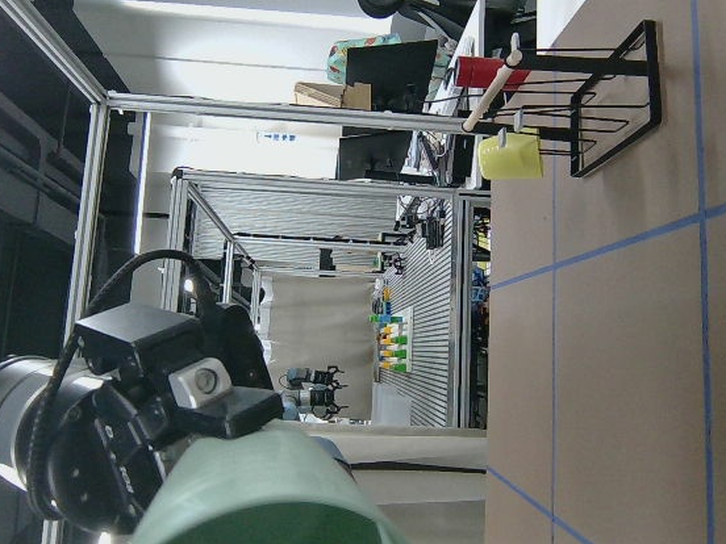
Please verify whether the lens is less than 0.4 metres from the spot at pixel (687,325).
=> No
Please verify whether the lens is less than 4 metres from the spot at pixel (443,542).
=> Yes
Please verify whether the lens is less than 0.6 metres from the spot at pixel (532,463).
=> No
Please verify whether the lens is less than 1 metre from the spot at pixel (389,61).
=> No
